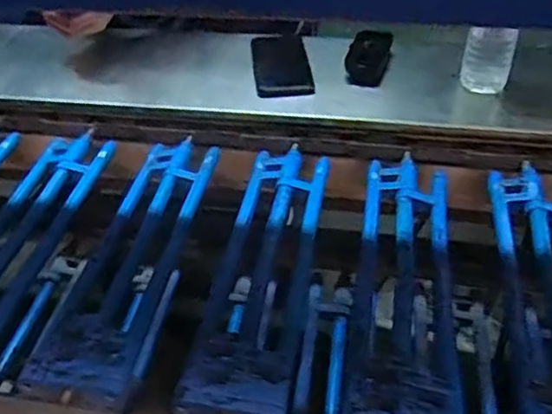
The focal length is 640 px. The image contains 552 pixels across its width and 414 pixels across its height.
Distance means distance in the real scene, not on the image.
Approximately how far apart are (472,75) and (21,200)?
60.0 cm

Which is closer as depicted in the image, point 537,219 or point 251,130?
point 537,219

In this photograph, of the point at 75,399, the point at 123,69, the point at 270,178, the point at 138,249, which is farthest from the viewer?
the point at 123,69

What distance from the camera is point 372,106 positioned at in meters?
0.894

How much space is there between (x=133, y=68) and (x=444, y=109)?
1.493 ft

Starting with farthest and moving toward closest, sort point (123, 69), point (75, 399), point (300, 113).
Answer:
point (123, 69) → point (300, 113) → point (75, 399)

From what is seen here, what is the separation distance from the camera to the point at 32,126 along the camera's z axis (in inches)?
35.40

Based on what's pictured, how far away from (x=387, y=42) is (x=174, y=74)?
306 millimetres

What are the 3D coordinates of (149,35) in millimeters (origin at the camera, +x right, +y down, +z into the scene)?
(-199, -271, 1006)

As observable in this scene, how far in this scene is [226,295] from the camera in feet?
2.049

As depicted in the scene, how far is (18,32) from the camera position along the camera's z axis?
3.446 feet

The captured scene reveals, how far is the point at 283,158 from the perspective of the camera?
2.677 ft

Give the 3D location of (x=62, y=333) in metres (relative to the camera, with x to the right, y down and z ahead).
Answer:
(-0.199, 0.119, 0.594)

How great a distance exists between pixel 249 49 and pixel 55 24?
27.8 cm

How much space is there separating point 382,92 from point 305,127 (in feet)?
0.420

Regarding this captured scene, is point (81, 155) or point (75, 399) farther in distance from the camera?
point (81, 155)

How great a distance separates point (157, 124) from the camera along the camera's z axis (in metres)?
0.881

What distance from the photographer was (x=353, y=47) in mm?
906

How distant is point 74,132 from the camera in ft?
2.916

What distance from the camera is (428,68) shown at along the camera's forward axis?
0.913 meters

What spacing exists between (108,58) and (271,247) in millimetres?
474

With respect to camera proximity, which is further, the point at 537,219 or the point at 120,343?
the point at 537,219

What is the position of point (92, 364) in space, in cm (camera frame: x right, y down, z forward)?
(-16.5, 14.2, 57.3)
